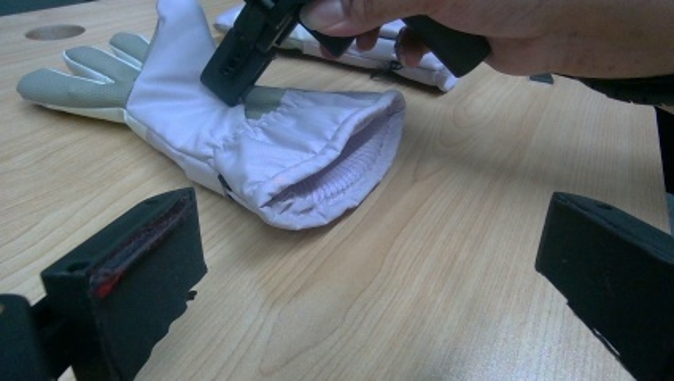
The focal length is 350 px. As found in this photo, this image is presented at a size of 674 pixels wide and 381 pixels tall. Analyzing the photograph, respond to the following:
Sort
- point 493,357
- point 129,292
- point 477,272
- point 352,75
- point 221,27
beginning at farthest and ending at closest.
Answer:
point 221,27 → point 352,75 → point 477,272 → point 493,357 → point 129,292

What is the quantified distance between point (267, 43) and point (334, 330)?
0.14 m

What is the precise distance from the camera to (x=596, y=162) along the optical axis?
22.7 centimetres

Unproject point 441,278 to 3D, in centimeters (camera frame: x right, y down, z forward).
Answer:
(4.5, 3.8, 15.1)

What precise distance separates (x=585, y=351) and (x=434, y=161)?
0.12m

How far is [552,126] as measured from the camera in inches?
10.22

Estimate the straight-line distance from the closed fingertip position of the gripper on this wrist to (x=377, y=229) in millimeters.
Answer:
59

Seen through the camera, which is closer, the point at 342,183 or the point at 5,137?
the point at 342,183

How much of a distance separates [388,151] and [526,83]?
19.7 centimetres

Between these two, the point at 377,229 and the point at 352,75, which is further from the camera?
the point at 352,75

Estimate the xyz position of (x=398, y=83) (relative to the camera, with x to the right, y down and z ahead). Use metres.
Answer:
(0.053, -0.094, 0.300)

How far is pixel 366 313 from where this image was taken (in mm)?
136

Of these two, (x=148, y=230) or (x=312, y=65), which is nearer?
(x=148, y=230)

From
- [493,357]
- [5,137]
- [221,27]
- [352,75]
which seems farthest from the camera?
[221,27]

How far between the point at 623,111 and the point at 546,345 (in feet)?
0.83

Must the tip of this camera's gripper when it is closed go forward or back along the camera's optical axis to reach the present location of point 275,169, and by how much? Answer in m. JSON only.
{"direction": "forward", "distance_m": 0.033}

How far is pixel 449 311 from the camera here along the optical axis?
0.455 ft

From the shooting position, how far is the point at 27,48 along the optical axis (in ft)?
1.01

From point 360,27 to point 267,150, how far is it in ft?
0.23

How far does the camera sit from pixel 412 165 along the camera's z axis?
212 mm

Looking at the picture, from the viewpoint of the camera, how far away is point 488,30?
0.497 feet

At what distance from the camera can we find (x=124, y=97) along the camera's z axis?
20.3 cm

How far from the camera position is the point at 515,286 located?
0.15 metres

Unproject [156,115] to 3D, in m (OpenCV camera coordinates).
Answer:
(-0.100, -0.042, 0.191)

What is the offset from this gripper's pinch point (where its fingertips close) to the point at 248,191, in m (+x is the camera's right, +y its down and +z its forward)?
(-0.045, -0.007, 0.026)

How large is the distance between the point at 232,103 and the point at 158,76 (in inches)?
1.87

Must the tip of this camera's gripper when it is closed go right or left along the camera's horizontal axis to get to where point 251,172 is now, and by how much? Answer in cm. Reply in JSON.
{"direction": "left", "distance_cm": 4.5}
